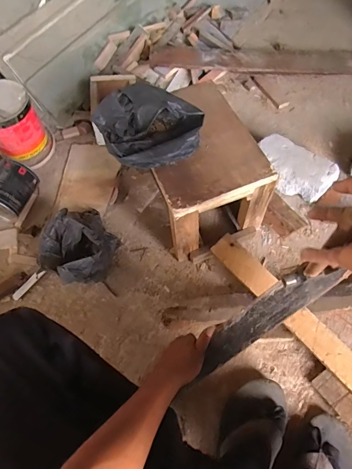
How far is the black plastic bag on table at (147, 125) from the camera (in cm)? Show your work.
Edge pixels: (91, 119), (203, 119)
Physical size ~ 23.1 cm
Size in pixels = 203 - 91 = 112 px
Focal length ~ 350 px
Distance = focal length * physical size / size in pixels = 350 * 23.1 / 112 = 72.2 cm
